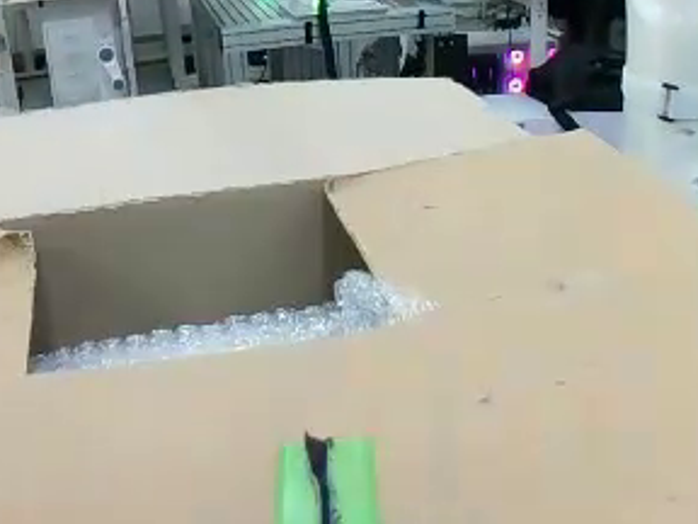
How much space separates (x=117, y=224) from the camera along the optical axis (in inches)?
13.27

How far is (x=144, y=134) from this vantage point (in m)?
0.40

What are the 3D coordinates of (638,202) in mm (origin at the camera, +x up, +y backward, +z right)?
(21, -307, 106)

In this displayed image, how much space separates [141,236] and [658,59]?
1.783 ft

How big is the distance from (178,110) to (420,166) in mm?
148

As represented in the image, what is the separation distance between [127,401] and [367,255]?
9.9cm

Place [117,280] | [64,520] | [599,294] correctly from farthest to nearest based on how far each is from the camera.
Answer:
[117,280]
[599,294]
[64,520]

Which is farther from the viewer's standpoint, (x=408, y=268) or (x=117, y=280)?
(x=117, y=280)

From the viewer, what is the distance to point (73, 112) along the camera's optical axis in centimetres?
43.4

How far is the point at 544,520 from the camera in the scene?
0.17m

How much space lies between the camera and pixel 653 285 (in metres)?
0.26

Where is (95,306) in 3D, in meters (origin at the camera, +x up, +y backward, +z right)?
(-0.019, -0.349, -0.104)

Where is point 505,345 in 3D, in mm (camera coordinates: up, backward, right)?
(-22, -229, 41)

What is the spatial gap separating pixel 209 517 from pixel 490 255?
13.7 cm

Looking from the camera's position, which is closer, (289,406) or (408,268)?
(289,406)

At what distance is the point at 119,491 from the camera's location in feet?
0.59

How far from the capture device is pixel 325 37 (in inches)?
81.79

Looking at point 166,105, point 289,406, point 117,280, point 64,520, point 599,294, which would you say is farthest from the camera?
point 166,105

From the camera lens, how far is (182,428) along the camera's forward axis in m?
0.20

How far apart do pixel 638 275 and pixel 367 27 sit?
197.5 cm

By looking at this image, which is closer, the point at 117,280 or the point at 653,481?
the point at 653,481

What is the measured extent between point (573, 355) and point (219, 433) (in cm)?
9.3

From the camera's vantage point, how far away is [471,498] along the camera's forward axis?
0.18m
